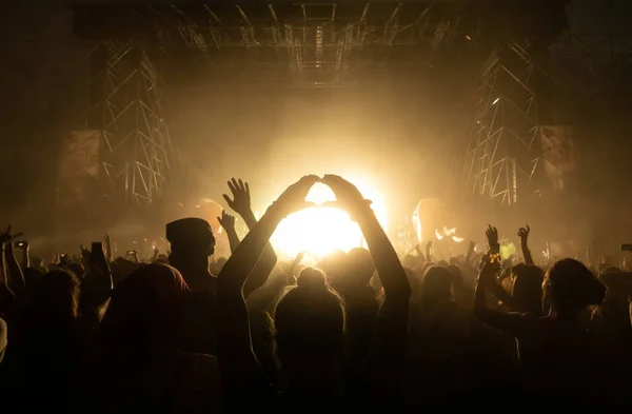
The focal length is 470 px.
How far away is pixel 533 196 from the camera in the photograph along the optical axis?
16.2m

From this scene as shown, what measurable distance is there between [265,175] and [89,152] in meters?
7.99

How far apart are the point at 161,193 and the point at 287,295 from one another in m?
18.2

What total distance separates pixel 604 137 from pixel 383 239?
770 inches

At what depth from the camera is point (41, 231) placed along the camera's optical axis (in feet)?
57.7

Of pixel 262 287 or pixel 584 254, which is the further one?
pixel 584 254

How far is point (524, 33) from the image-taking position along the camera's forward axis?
55.1 ft

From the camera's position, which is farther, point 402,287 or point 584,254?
point 584,254

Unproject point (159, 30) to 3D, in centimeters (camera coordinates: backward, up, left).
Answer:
(-1738, 652, 576)

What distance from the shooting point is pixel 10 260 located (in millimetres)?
3969

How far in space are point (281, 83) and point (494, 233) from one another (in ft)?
63.7

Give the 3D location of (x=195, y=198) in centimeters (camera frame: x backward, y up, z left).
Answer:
(-2094, 37, 535)

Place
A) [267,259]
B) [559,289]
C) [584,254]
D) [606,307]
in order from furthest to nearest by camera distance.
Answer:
1. [584,254]
2. [606,307]
3. [267,259]
4. [559,289]

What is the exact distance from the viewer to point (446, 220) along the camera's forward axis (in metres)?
19.3

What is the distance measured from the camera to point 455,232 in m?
18.6

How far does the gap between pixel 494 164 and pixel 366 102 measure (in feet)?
24.0

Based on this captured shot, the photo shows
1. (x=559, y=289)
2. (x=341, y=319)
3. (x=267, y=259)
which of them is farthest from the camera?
(x=267, y=259)

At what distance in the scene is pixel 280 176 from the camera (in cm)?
2256

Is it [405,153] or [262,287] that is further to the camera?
[405,153]

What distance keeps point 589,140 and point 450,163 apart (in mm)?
5483

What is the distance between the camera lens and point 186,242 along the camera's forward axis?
2.71m

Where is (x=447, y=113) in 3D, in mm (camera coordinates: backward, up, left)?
(-21188, 4209, -5888)

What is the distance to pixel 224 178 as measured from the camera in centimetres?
2205
